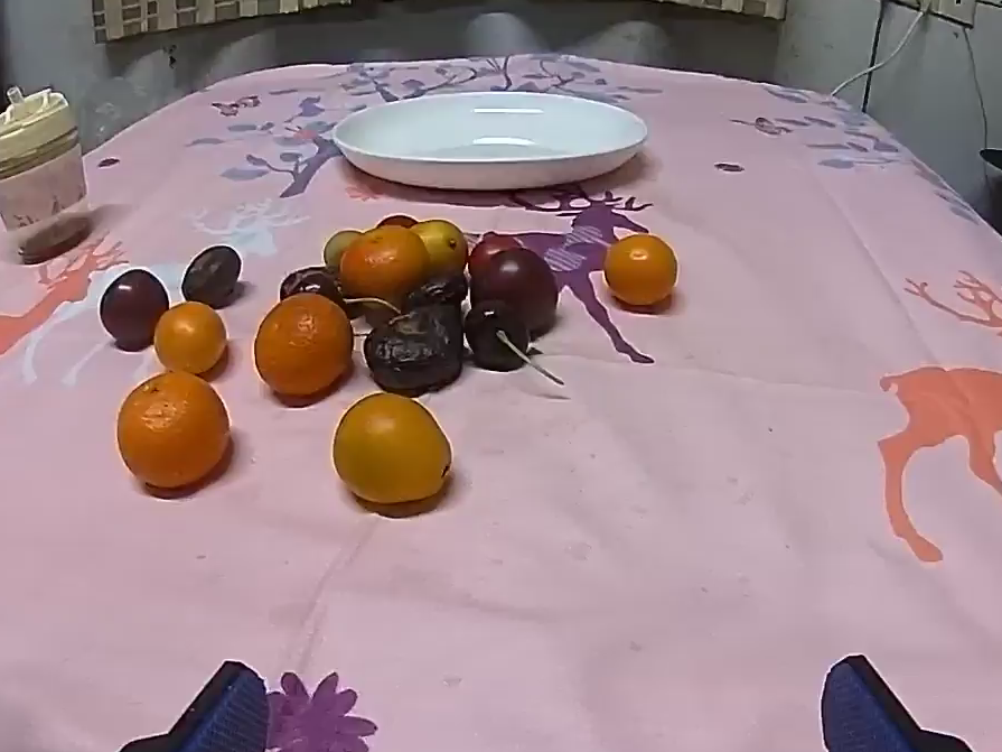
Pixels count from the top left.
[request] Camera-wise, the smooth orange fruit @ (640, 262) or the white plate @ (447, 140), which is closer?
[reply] smooth orange fruit
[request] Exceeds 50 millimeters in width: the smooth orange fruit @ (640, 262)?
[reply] Nope
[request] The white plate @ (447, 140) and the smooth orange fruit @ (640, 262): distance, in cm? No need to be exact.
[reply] 32
